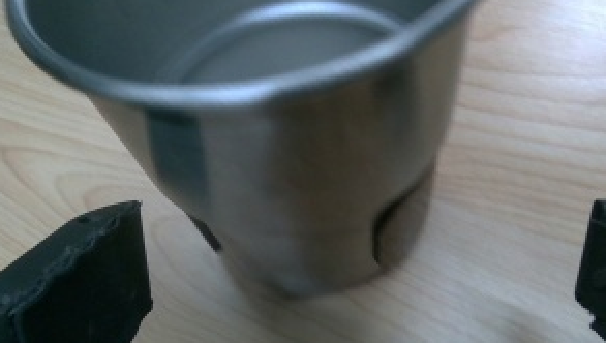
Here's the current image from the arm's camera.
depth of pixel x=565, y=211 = 12.6 cm
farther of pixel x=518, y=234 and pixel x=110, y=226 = Pixel x=518, y=234
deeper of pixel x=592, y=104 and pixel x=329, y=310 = Pixel x=592, y=104
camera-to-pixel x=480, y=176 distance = 13.6 cm
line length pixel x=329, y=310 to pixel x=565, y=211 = 7.4 cm
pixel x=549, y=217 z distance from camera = 12.5 cm
